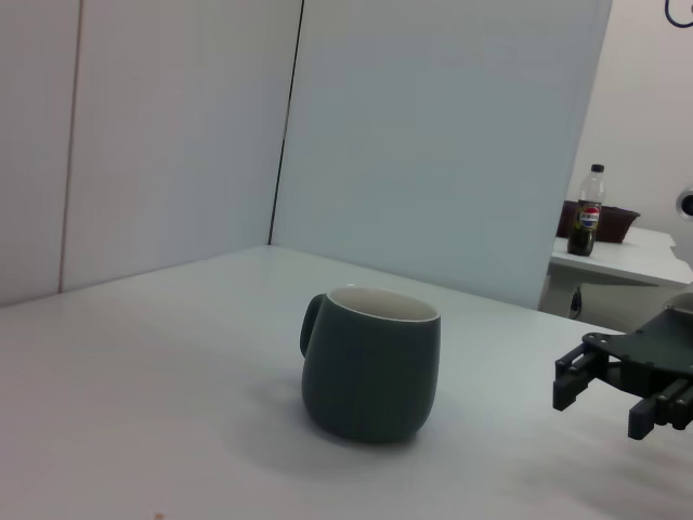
Q1. Quick one: depth of pixel [574, 82]?
A1. Estimated at 807 millimeters.

Q2. Quick one: depth of the bottle seen at [587, 211]?
A2. Estimated at 1667 millimeters.

Q3. Quick one: depth of pixel [536, 284]?
A3. Estimated at 855 millimeters.

Q4. Quick one: depth of pixel [545, 333]?
A4. Estimated at 752 millimeters.

Q5. Quick one: depth of pixel [469, 75]?
A5. Estimated at 849 millimeters.

Q6. Quick one: depth of pixel [343, 64]?
A6. Estimated at 909 millimeters.

Q7. How far does pixel [164, 24] lie from the point of view of this shot?
A7. About 667 millimeters.

Q8. Is the camera more than 1000 millimeters away from pixel [291, 356]? Reply YES or NO.
A8. NO

